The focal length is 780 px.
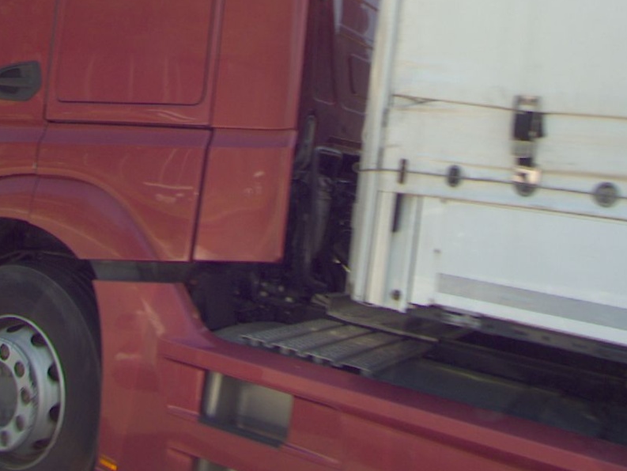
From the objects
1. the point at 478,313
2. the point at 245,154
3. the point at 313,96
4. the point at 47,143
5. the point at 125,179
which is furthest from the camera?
the point at 478,313

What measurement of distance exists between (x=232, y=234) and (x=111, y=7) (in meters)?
0.97

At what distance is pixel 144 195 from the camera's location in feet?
8.89

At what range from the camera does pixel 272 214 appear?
2483mm

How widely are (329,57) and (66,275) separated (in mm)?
1264

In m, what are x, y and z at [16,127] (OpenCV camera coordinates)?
(-1.25, -0.44, 3.18)

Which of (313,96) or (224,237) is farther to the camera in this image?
(224,237)

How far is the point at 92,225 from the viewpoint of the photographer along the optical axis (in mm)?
2815

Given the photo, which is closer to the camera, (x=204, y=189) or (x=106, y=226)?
(x=204, y=189)

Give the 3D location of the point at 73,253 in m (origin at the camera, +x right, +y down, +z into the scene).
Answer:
(-0.89, 0.07, 2.86)

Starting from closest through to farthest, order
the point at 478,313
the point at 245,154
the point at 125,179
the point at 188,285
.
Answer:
the point at 245,154 → the point at 125,179 → the point at 188,285 → the point at 478,313

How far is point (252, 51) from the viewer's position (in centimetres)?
252

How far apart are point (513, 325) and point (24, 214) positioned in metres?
2.29

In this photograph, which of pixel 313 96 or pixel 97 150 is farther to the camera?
pixel 97 150

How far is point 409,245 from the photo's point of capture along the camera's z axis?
2271 mm

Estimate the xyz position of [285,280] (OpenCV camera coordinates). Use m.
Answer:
(-0.09, 0.13, 2.44)

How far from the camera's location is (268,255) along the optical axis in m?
2.48

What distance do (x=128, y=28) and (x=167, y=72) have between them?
0.89 feet

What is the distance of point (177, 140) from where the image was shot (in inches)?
104

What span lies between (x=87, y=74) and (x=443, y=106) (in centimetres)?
139

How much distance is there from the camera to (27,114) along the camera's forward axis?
3.11m

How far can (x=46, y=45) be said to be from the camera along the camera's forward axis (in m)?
2.98

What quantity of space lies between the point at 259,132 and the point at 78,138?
0.83m
